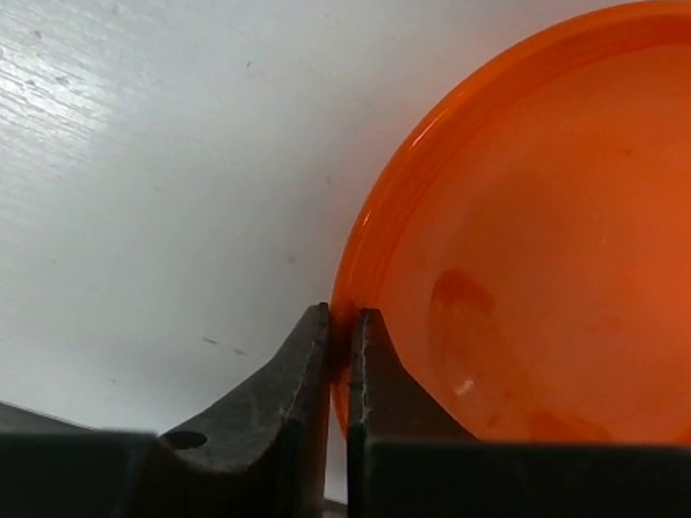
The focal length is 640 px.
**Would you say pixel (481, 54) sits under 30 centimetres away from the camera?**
Yes

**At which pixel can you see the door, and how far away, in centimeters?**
No door visible

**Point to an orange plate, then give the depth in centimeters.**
(616, 234), 16.1 centimetres

